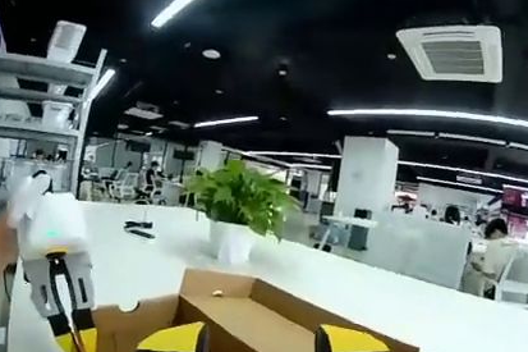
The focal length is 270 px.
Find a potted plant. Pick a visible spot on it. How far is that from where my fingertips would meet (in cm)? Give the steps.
Where the fingertips would meet: at (276, 316), depth ≈ 12.8 cm
Potted plant: at (244, 201), depth ≈ 81.6 cm
Ahead = object depth - fingertip depth = 81.6 - 12.8 = 68.8 cm
Right of the fingertips ≈ -3.9 cm
Down from the fingertips ≈ -6.9 cm
Distance = √(ahead² + right² + down²) = √(68.8² + (-3.9)² + (-6.9)²) = 69.3 cm
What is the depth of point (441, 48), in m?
1.63
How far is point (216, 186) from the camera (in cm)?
82.8
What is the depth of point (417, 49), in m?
1.80
